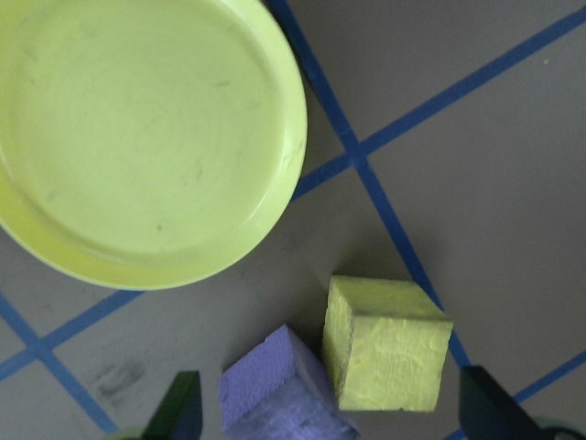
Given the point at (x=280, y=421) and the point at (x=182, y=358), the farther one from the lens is the point at (x=182, y=358).
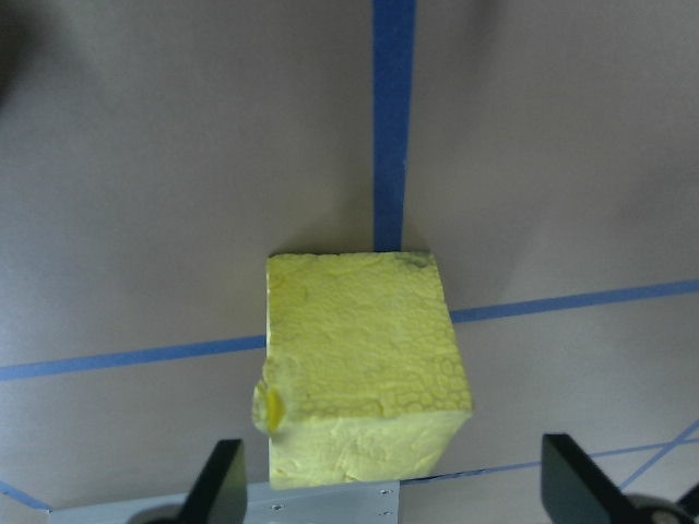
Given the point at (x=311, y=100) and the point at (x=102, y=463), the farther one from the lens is the point at (x=102, y=463).
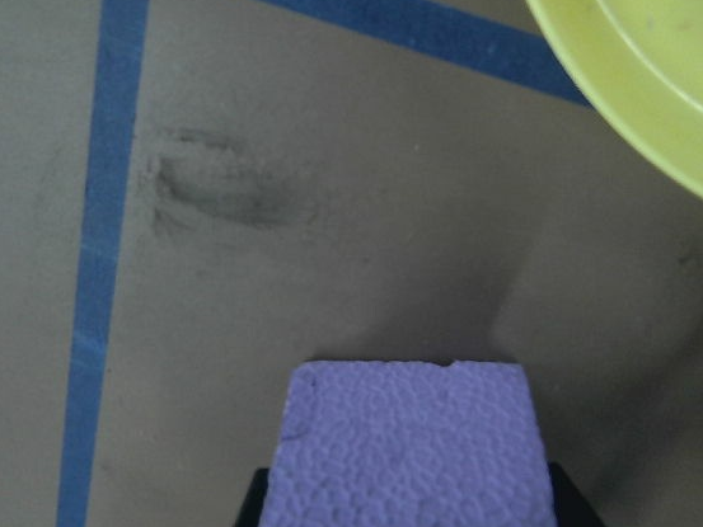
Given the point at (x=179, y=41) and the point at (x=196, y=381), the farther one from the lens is the point at (x=196, y=381).
